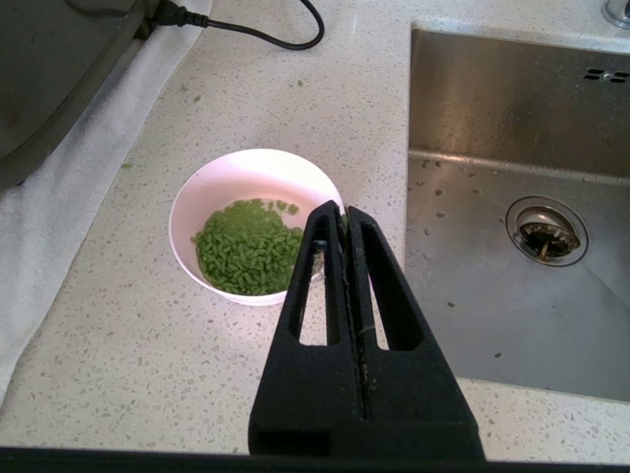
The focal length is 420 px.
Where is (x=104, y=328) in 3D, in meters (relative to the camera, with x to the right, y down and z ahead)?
(-0.145, 0.063, 0.284)

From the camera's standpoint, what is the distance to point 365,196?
33.7 centimetres

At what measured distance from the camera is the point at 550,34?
1.519ft

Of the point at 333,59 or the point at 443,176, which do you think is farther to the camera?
the point at 443,176

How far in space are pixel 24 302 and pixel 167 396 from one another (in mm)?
126

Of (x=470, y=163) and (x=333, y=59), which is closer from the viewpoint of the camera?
(x=333, y=59)

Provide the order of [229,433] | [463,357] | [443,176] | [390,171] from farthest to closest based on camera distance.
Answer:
1. [443,176]
2. [463,357]
3. [390,171]
4. [229,433]

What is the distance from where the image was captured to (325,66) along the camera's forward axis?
407 mm

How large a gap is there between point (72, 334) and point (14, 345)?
37 mm

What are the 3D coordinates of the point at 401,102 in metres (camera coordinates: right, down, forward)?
(0.078, -0.121, 0.383)

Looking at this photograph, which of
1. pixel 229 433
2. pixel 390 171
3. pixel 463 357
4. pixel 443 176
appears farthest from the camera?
pixel 443 176

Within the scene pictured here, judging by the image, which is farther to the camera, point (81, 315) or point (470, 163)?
point (470, 163)

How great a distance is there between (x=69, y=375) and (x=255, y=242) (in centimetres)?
15.1

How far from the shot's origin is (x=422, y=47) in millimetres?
483

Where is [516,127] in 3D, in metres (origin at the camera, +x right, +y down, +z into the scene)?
(0.264, -0.142, 0.559)

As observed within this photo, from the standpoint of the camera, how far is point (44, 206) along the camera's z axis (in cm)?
32.1

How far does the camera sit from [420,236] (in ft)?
1.796

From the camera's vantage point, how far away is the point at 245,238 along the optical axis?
309 mm

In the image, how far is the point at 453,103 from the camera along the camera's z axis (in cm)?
53.9

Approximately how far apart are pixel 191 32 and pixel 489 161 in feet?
1.409

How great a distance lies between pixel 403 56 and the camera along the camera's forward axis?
1.356 ft

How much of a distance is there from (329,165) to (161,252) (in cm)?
15.0

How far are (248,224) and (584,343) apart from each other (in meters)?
0.416
